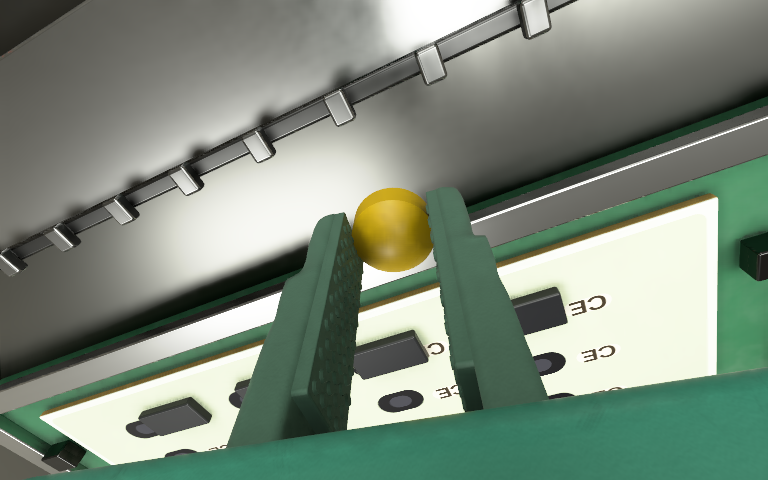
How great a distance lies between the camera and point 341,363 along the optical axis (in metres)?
0.09

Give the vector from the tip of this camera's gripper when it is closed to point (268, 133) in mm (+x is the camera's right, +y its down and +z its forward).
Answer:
(-62, -43, 54)

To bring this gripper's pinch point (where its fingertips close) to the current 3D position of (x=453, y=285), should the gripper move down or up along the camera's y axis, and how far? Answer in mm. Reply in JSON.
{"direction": "down", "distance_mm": 21}

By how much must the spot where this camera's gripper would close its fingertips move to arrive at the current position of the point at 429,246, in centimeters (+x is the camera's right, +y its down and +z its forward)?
(1.2, 1.4, -1.5)

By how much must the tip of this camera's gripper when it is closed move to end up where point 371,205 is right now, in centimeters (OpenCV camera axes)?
(-0.7, 0.0, -2.1)

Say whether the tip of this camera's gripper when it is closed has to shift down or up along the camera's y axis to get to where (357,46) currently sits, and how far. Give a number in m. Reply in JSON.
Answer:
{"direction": "up", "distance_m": 0.080}

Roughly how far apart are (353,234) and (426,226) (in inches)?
0.96

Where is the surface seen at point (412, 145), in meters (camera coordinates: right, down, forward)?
(0.019, -0.063, 0.261)

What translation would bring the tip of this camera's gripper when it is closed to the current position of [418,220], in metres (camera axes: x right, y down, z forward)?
(0.008, 0.005, -0.021)

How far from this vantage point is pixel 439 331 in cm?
30.8

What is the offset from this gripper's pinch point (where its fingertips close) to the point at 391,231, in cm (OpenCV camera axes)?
(-0.1, 0.9, -2.3)

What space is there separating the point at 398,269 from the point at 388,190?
0.089 ft

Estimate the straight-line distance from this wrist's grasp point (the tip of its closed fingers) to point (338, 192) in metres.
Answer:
0.14

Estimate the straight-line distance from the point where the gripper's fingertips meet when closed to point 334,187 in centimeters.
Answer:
14.1

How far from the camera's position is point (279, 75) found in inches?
7.56

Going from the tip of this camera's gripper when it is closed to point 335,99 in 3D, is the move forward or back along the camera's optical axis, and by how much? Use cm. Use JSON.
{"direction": "forward", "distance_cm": 3.6}

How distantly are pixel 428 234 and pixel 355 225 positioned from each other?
24 millimetres

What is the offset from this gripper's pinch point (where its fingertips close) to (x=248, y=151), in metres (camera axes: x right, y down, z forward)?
(-0.075, -0.035, 0.059)

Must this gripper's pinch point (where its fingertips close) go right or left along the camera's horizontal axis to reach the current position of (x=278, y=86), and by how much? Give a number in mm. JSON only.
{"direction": "left", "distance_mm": 56}

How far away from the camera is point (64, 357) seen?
0.37 meters
